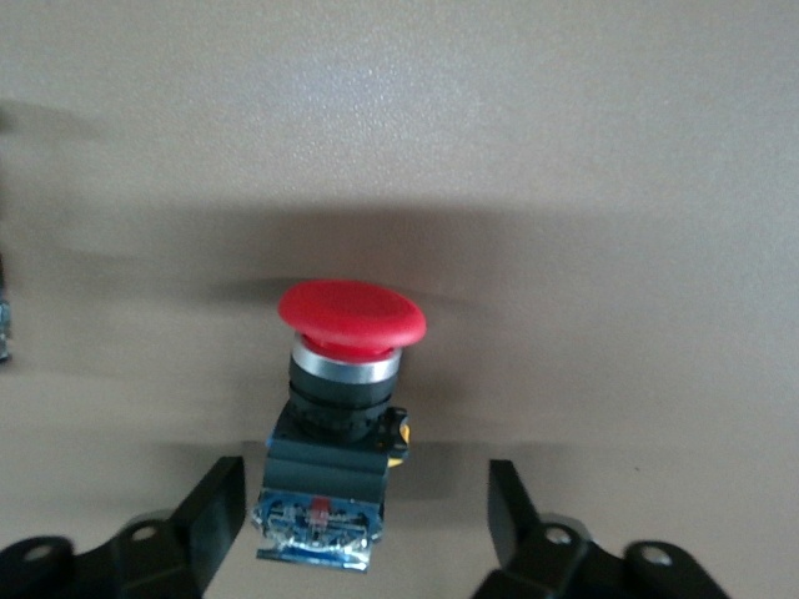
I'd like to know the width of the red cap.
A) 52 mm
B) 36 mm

B

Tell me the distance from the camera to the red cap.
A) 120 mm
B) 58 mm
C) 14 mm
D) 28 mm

A

